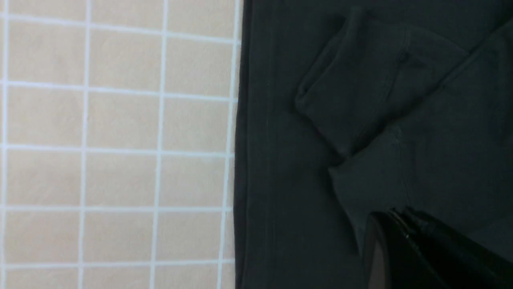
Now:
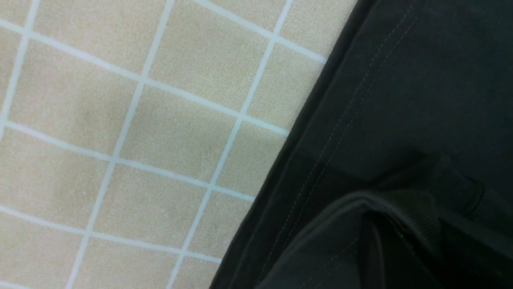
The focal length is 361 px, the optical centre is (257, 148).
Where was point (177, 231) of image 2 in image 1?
[149, 134]
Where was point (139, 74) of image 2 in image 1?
[85, 22]
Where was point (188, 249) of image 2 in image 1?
[162, 147]
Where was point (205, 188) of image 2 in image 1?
[158, 96]
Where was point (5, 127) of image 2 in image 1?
[9, 83]
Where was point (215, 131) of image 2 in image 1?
[150, 50]
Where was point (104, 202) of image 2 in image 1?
[89, 123]
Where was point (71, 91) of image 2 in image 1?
[44, 47]
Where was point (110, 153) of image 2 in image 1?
[82, 85]
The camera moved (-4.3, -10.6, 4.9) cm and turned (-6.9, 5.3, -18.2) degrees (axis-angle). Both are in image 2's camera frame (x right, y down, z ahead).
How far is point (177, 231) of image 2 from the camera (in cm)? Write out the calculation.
Match in image 1: (149, 134)
Lens distortion: small
Without the rotation = (149, 134) rotated by (6.9, -5.3, 18.2) degrees = (127, 49)
Disparity in y = 49 - 231 = -182 px
Pixels from centre = 49 - 148 = -99 px
Depth = (focal length · move down - pixels from centre · move ahead) / disparity = (361 · (-10.6) - (-99) · 4.9) / (-182) = (-3826.6 - (-485.1)) / (-182) = -3341.5 / (-182) = 18.4 cm
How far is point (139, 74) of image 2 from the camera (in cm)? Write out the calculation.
Match in image 1: (85, 22)
Lens distortion: small
Without the rotation = (85, 22) rotated by (6.9, -5.3, 18.2) degrees = (92, -95)
Disparity in y = -95 - 74 = -169 px
Pixels from centre = -95 - 148 = -243 px
Depth = (focal length · move down - pixels from centre · move ahead) / disparity = (361 · (-10.6) - (-243) · 4.9) / (-169) = (-3826.6 - (-1190.7)) / (-169) = -2635.9 / (-169) = 15.6 cm
